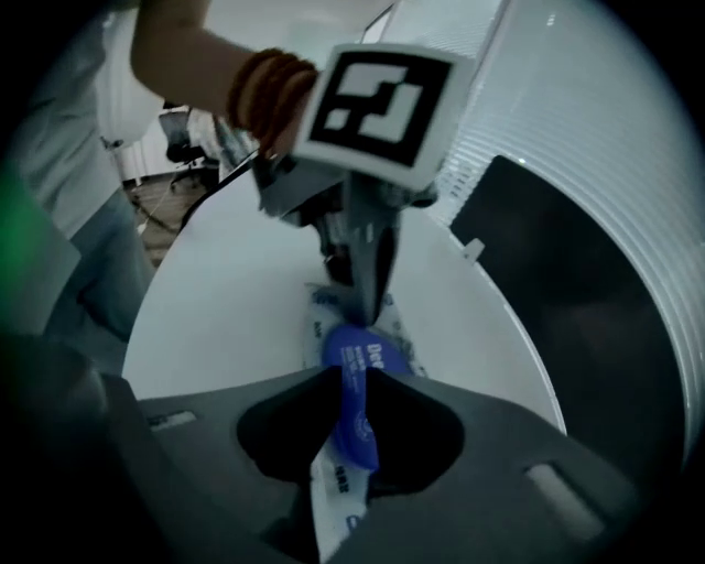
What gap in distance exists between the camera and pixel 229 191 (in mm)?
319

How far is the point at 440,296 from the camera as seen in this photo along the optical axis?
9.92 inches

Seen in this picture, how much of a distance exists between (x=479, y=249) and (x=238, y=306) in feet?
1.53

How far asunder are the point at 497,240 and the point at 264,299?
449mm

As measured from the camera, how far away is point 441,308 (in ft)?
0.77

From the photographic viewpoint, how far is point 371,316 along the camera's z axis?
5.95 inches

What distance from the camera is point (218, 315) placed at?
14.4 centimetres

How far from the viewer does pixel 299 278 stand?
20.6 cm

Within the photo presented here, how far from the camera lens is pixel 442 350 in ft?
0.61

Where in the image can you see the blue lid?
(354, 359)

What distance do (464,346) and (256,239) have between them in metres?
0.34

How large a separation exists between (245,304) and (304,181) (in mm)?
139

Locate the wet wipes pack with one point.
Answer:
(332,484)

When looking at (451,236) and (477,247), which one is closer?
(477,247)

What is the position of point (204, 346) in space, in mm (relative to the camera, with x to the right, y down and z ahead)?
(-142, 65, 121)

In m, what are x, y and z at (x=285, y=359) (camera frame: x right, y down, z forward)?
(-0.061, 0.074, 0.137)

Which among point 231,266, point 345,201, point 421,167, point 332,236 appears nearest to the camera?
point 421,167

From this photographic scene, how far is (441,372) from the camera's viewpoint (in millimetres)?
166

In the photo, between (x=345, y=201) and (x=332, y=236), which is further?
(x=332, y=236)
